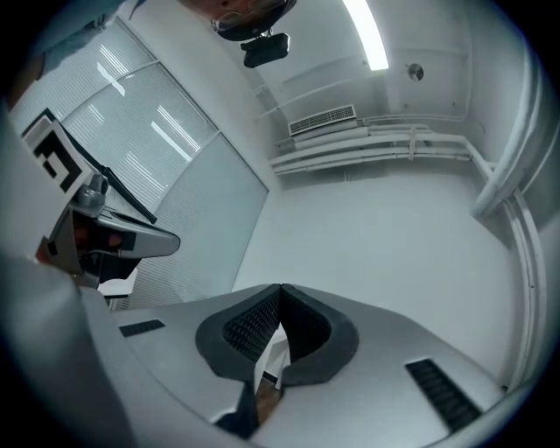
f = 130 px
Q: The point at (x=241, y=223) is how far from the camera?
A: 159 centimeters.
Q: What's the difference between how far the point at (x=232, y=168) is and how far the point at (x=212, y=208) is from the camera?
A: 21 centimeters.
Q: how far the point at (x=232, y=168) from the point at (x=212, y=208)
A: 55 centimeters.
Q: Is the point at (x=390, y=297) at less than 50 centimeters from the camera? Reply YES or NO.
A: NO.
Q: Find the depth of the point at (x=335, y=158).
A: 166 centimeters.
Q: If I'm looking through this camera, how far away is the point at (x=332, y=235)?
A: 149 centimeters.
Q: Guess how far the point at (x=204, y=113) is from the lens.
A: 109 centimeters.
